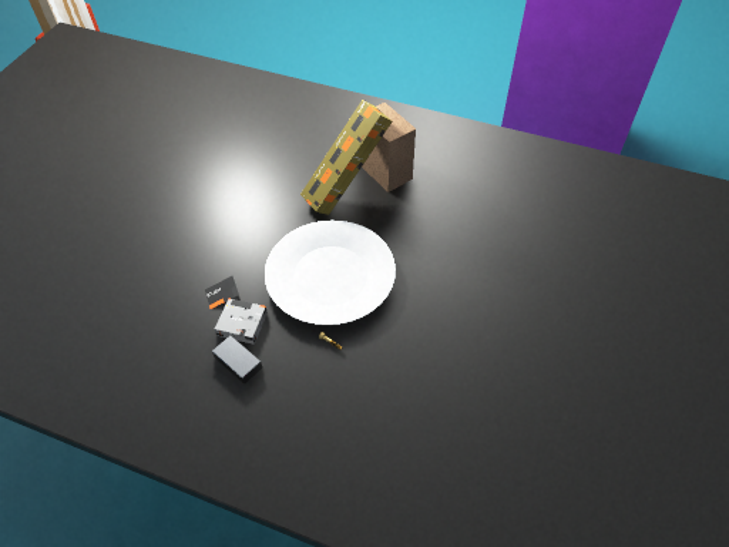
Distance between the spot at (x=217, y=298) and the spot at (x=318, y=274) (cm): 16.9
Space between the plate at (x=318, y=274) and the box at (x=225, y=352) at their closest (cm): 8.5
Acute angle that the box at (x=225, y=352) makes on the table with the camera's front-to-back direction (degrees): 47
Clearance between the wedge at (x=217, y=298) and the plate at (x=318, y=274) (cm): 4.5
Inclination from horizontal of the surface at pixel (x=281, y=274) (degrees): 20
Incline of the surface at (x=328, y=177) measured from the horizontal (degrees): 46
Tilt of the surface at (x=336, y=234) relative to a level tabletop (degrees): 20
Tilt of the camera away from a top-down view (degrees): 37
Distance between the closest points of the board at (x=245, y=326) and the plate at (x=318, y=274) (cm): 1.5
